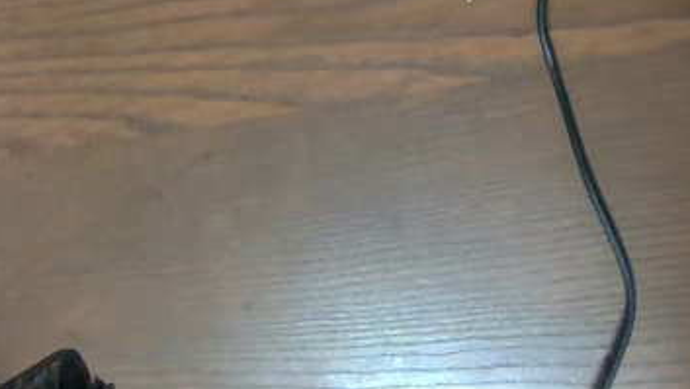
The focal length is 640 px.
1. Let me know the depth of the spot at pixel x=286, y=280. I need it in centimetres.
Around 36.4 cm
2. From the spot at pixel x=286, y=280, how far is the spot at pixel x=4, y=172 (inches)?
Around 7.4 in
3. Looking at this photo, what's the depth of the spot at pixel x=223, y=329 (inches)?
Around 14.8 in
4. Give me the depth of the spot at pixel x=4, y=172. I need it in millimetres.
Around 401 mm
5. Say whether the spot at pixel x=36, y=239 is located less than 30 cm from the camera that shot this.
No
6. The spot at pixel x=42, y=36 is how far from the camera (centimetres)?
Around 38.9 cm
